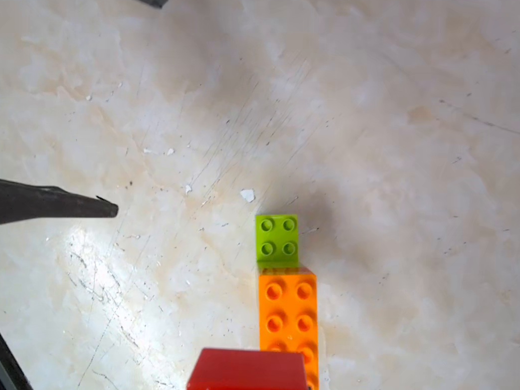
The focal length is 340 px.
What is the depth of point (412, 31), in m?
0.303
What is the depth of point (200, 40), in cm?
30.8
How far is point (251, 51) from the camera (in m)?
0.307
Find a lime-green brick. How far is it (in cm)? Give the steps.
Location: (276, 228)
Edges: (256, 241), (298, 241)
Span in the image = 298 - 256 = 42 px
True span ≈ 3.1 cm
Distance = focal length · true span / span in the image = 340 · 3.1 / 42 = 25.1 cm
